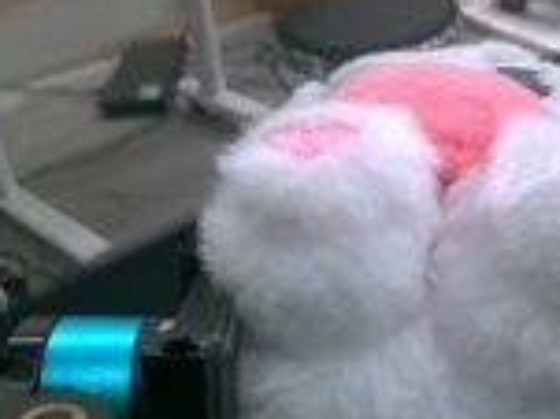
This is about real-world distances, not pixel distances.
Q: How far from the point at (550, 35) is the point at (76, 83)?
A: 137.8 cm
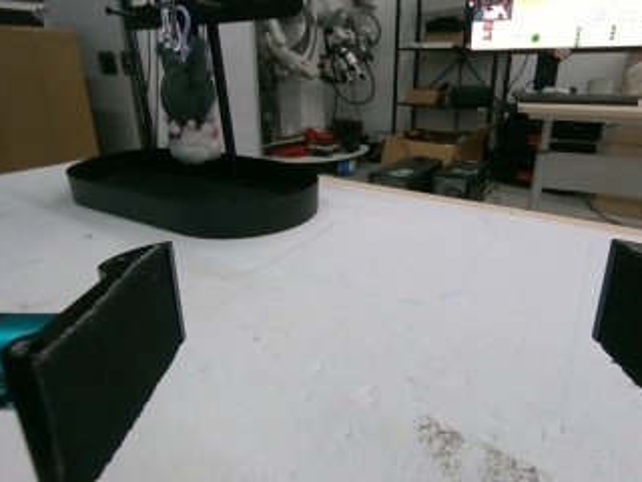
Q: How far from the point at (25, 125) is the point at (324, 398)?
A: 200.7 cm
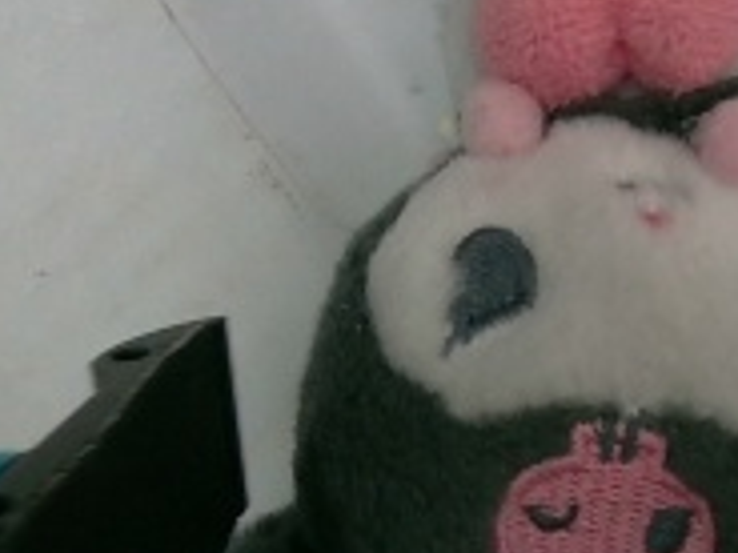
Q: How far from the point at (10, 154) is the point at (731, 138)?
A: 13.0 cm
